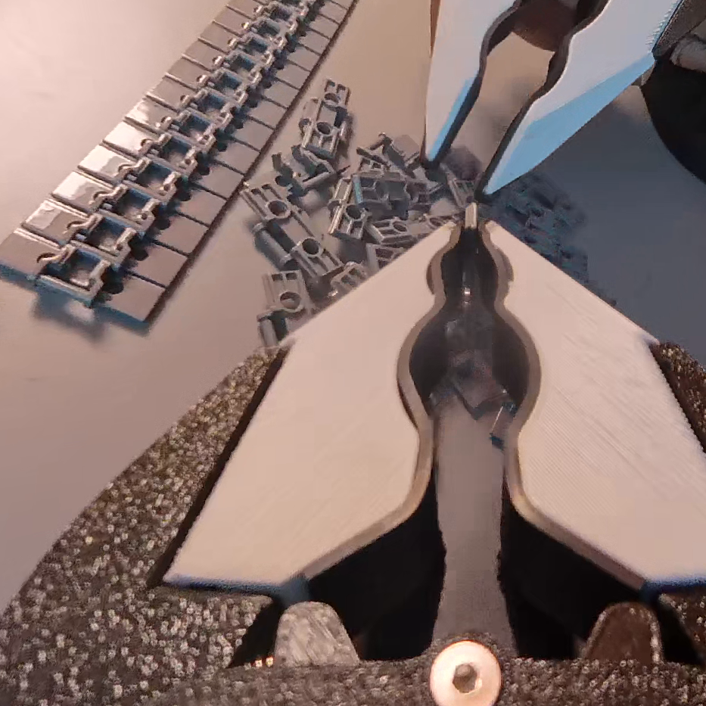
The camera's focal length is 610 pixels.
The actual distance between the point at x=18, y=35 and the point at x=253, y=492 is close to 19 centimeters.
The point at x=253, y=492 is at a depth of 8 centimeters.
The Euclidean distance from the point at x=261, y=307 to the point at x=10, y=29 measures 12 centimeters.
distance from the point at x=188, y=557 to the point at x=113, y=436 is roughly 10 centimeters
